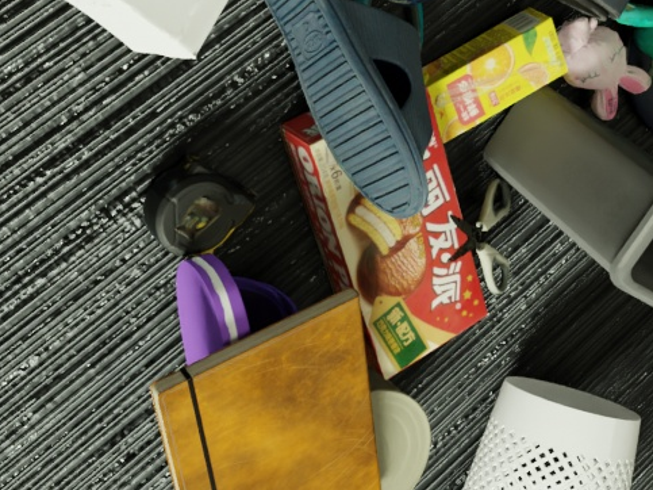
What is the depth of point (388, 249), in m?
1.01
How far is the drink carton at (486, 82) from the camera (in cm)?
106.3
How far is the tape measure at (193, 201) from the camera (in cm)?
94.7
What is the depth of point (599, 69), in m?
1.10
